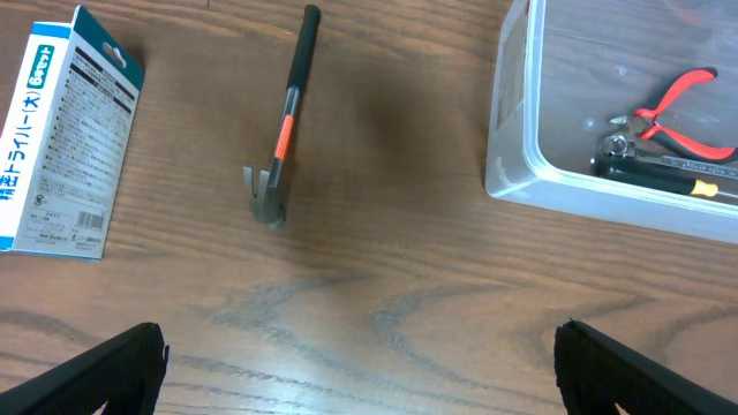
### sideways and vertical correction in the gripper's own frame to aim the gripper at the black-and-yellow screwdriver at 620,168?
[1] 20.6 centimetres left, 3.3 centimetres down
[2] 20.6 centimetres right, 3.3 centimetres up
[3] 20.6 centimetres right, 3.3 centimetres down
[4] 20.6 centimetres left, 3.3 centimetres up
3

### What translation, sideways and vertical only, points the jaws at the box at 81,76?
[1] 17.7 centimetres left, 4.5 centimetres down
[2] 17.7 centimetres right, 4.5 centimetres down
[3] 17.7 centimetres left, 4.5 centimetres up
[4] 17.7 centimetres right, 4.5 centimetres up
3

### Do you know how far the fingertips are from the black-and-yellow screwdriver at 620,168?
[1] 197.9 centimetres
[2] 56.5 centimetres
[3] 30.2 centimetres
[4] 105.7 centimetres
3

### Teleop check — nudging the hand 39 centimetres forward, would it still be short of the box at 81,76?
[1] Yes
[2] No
2

